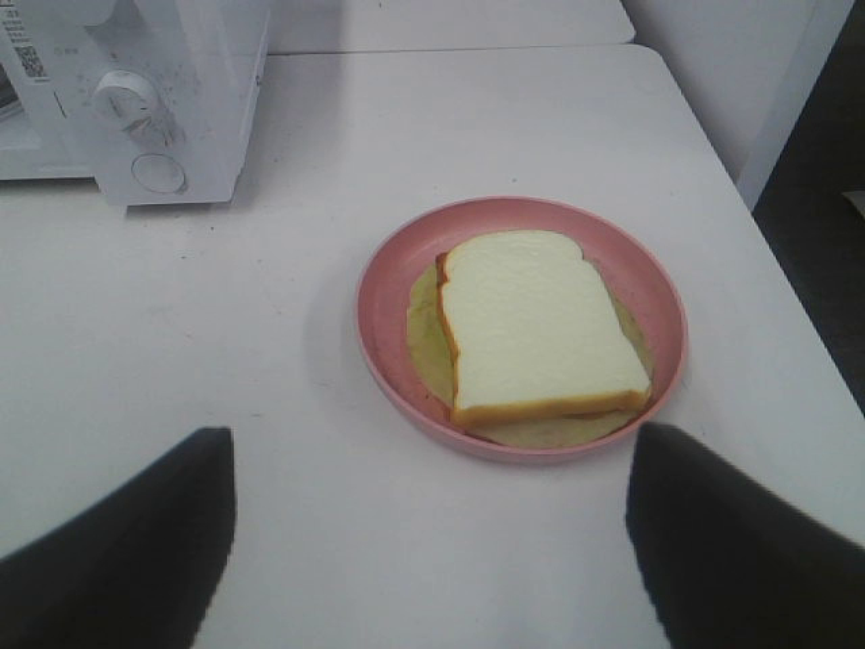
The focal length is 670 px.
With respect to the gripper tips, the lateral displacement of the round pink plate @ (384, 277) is 1 inch left.
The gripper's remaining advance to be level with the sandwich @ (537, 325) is 10 inches.
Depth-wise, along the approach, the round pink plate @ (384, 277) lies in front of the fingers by 13 inches.
